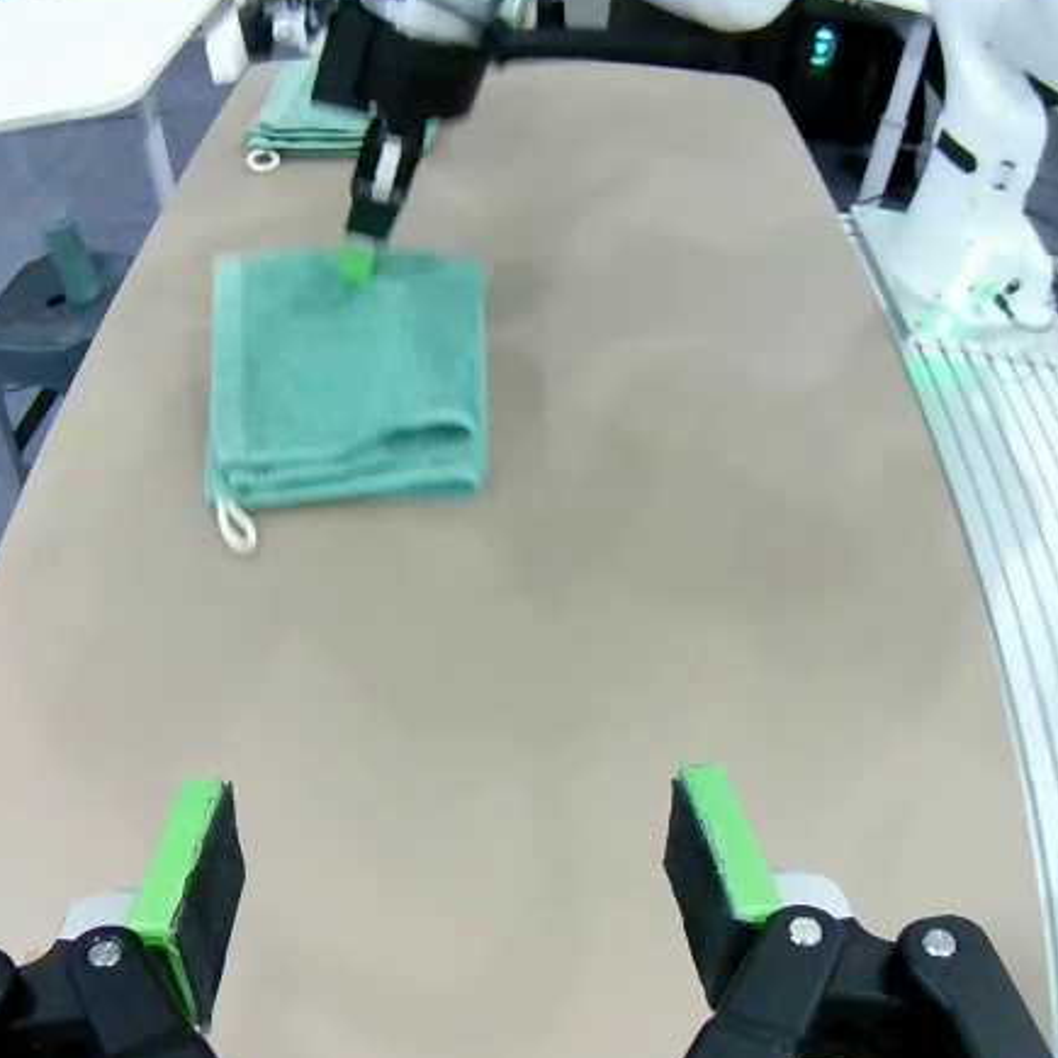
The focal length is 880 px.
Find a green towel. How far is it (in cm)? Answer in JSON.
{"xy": [349, 390], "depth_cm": 52.3}
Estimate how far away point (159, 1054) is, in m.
0.076
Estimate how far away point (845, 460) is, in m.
0.528
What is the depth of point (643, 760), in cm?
41.9
